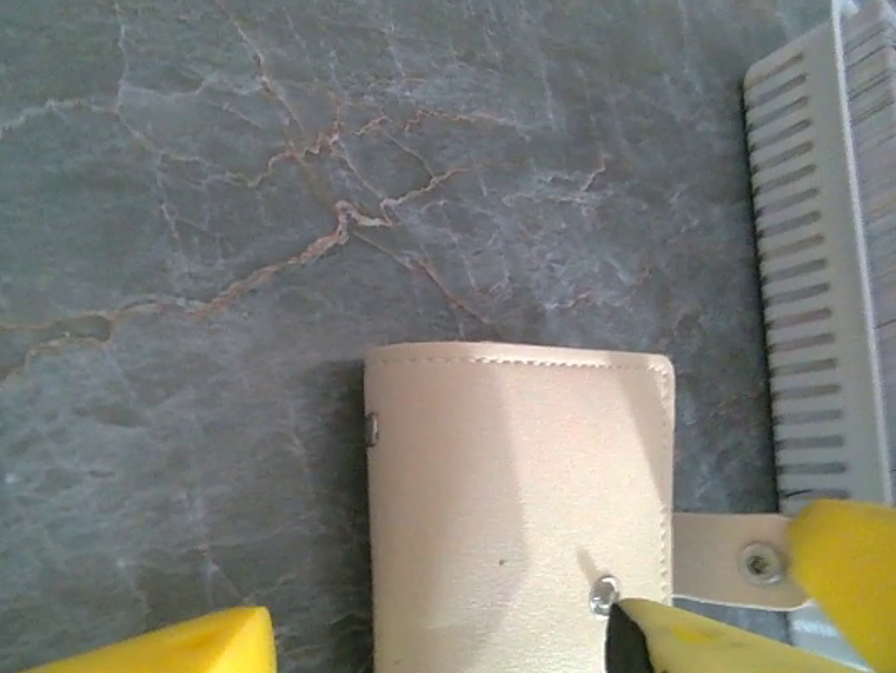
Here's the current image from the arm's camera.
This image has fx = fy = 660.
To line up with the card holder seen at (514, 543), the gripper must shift right.
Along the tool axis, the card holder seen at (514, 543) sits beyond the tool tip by 0.030 metres.
